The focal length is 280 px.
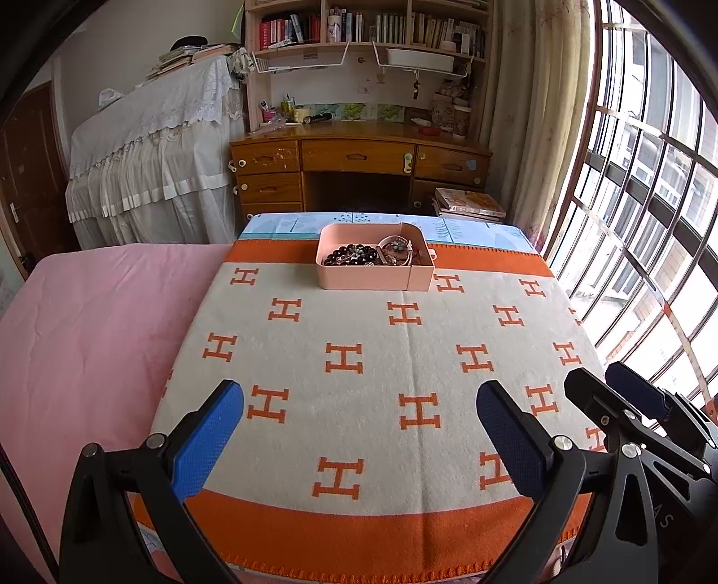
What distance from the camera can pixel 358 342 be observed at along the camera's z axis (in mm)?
360

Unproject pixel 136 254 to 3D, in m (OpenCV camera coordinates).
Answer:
(-0.770, -0.171, 0.722)

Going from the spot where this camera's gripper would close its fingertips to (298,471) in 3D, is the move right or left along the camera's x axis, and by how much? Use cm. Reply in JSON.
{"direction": "left", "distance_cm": 6.0}

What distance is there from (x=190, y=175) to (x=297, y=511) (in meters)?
1.375

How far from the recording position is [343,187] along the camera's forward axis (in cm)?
151.1

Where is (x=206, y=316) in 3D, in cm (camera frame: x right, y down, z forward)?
(-23.6, 1.8, 38.5)

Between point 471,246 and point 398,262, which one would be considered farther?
point 471,246

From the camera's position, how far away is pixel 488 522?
19.3 cm

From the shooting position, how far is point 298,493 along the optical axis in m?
0.224

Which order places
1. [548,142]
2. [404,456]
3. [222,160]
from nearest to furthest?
[404,456], [548,142], [222,160]

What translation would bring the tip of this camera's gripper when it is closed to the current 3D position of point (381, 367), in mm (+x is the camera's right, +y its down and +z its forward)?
(30, 43, 203)

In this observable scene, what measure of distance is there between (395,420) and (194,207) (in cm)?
137.5

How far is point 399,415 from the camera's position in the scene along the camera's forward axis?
28.9 centimetres

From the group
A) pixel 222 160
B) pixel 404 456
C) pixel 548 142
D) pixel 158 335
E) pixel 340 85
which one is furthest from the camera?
pixel 340 85

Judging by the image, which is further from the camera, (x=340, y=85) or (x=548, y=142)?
(x=340, y=85)

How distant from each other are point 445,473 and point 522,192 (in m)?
0.894

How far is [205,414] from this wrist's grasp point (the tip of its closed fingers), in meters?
0.073

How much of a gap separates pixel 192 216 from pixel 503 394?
1505 millimetres

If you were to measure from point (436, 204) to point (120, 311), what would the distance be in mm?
1141

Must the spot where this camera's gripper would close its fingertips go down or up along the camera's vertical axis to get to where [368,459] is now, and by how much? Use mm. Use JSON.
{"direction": "down", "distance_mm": 126}

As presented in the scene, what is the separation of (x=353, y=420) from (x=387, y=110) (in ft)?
5.358

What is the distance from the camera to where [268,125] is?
1.193 meters

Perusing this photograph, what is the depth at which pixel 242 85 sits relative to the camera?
3.298 feet

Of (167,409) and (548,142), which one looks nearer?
(167,409)

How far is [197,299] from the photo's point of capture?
1.924ft

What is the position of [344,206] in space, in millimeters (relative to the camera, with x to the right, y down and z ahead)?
(-75, -564, 1529)

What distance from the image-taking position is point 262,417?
282 millimetres
